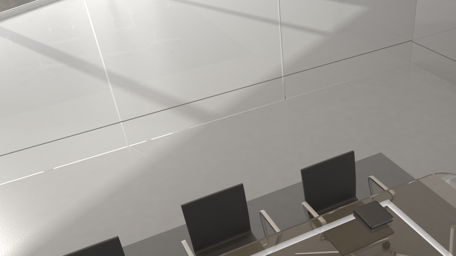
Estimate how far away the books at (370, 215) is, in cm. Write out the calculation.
Edge pixels: (360, 205), (383, 227)
Real size ≈ 18.6 cm
Size in pixels = √((383 - 360)² + (227 - 205)²) = 32 px
Focal length ≈ 480 px
Depth = focal length · real size / size in pixels = 480 · 18.6 / 32 = 279.0 cm
